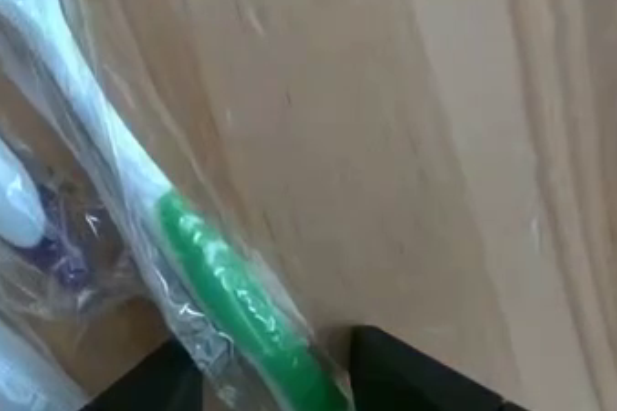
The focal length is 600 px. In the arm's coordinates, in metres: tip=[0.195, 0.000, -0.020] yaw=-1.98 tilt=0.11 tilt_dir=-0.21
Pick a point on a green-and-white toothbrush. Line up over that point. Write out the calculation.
Green-and-white toothbrush: at (221, 274)
Where the gripper would land: (290, 347)
Offset right in the picture ~ -0.013 m
Offset up in the picture ~ 0.016 m
Picture right, in the arm's axes = (cos(yaw), sin(yaw)) = (cos(-1.98), sin(-1.98)) = (-0.398, -0.917)
Picture up, in the arm's axes = (-sin(yaw), cos(yaw)) = (0.917, -0.398)
Move = offset right * picture right + offset up * picture up = -0.013 * (-0.398, -0.917) + 0.016 * (0.917, -0.398) = (0.020, 0.006) m
Goal = tip + move = (0.195, 0.000) + (0.020, 0.006) = (0.215, 0.006) m
Length of the move = sqrt(0.020**2 + 0.006**2) = 0.021 m
Lined up to begin with (within 0.02 m)? 0.021 >= 0.02, so no
